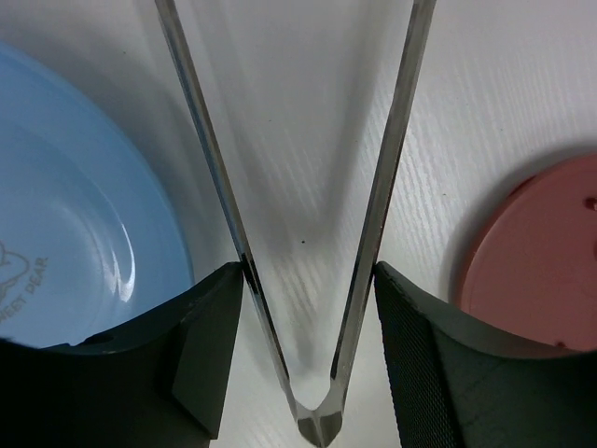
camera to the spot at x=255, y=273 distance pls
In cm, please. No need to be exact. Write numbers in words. Eighteen centimetres.
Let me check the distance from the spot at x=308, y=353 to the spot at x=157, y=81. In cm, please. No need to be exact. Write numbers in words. Fifteen centimetres.
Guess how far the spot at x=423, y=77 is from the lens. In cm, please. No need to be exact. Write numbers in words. Sixteen centimetres.
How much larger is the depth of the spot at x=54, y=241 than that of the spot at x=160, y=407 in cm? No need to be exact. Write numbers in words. Nine centimetres.
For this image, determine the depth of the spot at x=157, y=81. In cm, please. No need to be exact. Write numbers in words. Fifteen centimetres.
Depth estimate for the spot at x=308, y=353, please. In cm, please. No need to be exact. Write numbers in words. Twenty centimetres.
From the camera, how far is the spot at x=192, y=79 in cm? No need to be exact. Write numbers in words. Fifteen centimetres.
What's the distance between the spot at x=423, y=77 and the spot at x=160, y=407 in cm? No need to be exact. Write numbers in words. Sixteen centimetres.
